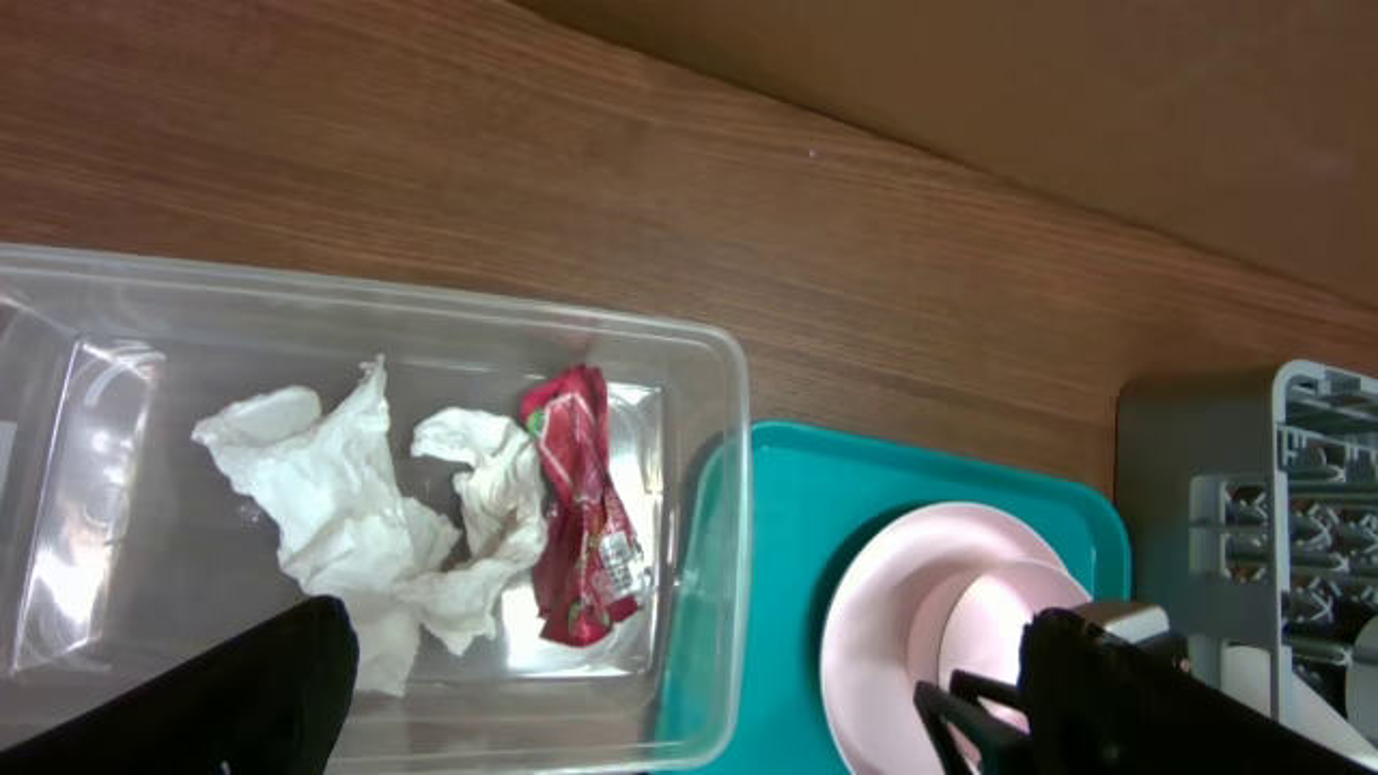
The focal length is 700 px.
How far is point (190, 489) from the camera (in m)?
0.335
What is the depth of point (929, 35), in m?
0.384
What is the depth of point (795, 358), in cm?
43.9
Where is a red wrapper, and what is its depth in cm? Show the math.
Pixel: (578, 506)
Opposite edges: (569, 370), (595, 642)
Span in the image = √((595 − 569)² + (642 − 370)²) = 273 px
Physical span ≈ 13.4 cm
Depth = focal length × physical span ÷ span in the image = 700 × 13.4 ÷ 273 = 34.4 cm
